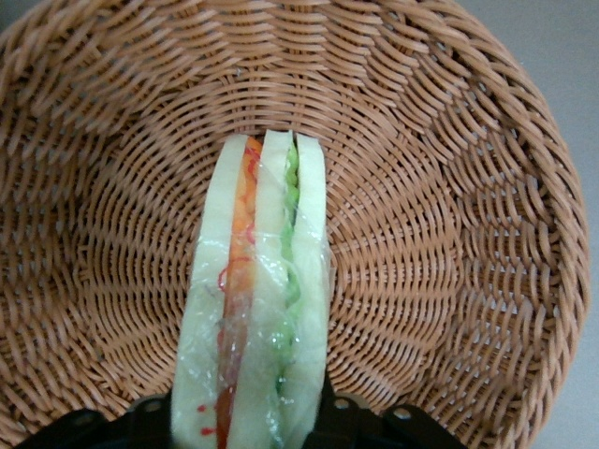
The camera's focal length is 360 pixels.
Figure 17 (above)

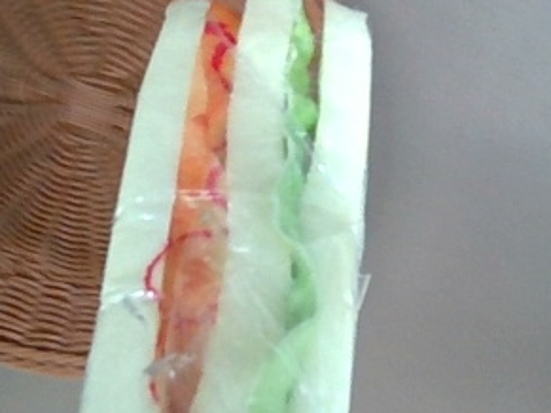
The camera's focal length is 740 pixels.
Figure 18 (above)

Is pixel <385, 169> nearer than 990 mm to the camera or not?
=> yes
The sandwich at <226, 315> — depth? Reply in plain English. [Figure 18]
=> The distance between the lens and the sandwich at <226, 315> is 100 mm.
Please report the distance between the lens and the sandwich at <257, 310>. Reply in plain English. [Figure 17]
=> In camera coordinates, the sandwich at <257, 310> has a depth of 129 mm.
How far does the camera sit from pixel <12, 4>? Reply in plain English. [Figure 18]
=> From where the picture was taken, pixel <12, 4> is about 403 mm away.
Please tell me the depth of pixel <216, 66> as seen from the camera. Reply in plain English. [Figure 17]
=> Relative to the camera, pixel <216, 66> sits at a depth of 180 mm.
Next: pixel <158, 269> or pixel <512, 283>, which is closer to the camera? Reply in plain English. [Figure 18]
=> Between pixel <158, 269> and pixel <512, 283>, the one that comes first in depth is pixel <158, 269>.
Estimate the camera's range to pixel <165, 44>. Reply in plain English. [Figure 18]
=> Pixel <165, 44> sits 120 mm from the camera.
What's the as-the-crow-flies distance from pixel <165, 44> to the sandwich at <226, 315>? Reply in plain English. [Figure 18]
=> The vector from pixel <165, 44> to the sandwich at <226, 315> has a length of 47 mm.
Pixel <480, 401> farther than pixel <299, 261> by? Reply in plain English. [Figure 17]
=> Measured from the camera, pixel <480, 401> sits behind pixel <299, 261> by 40 mm.
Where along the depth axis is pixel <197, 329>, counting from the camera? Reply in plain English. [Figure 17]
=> From where the picture was taken, pixel <197, 329> is about 128 mm away.
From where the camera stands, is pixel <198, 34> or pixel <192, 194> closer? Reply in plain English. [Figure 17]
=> Checking pixel <198, 34> against pixel <192, 194>, the one with less depth is pixel <198, 34>.
